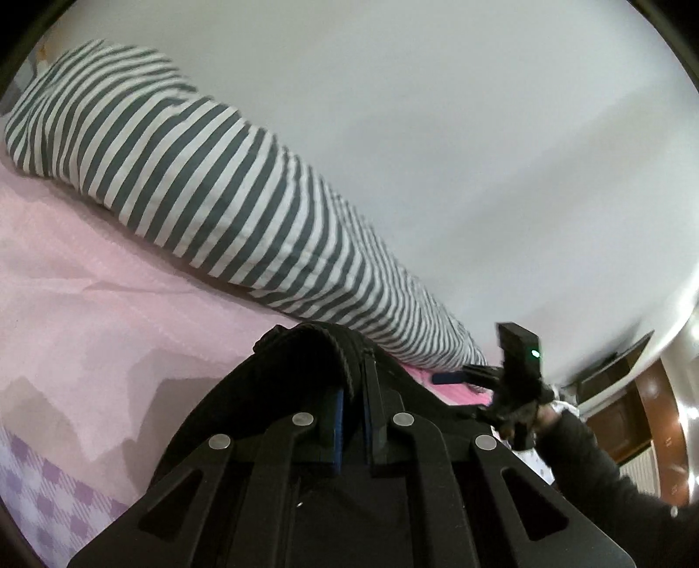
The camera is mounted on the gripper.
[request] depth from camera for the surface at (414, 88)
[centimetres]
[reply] Its depth is about 24.7 centimetres.
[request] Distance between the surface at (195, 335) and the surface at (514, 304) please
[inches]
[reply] About 25.5 inches, straight-line.
